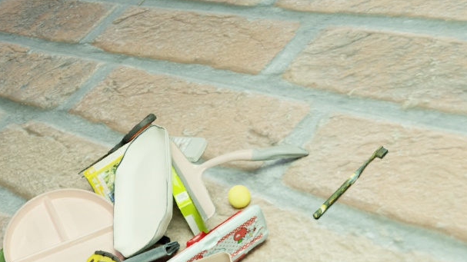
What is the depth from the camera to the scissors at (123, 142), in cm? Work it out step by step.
Edge pixels: (82, 172), (153, 113)
Actual size parallel to the image plane ~ 19.0 cm
Size in pixels = sqrt((153 - 82)**2 + (172 - 113)**2) = 92 px
Focal length ~ 710 px
Distance = focal length * actual size / size in pixels = 710 * 19.0 / 92 = 146.6 cm
